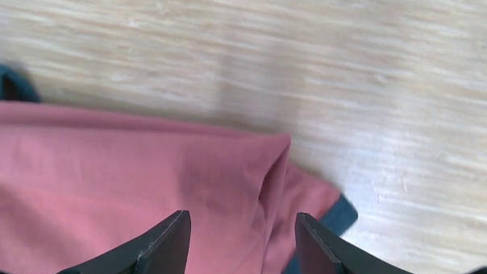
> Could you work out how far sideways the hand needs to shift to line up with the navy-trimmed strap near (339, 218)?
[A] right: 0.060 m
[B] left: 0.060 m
[A]
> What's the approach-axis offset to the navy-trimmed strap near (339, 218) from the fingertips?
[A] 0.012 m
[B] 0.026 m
[B]
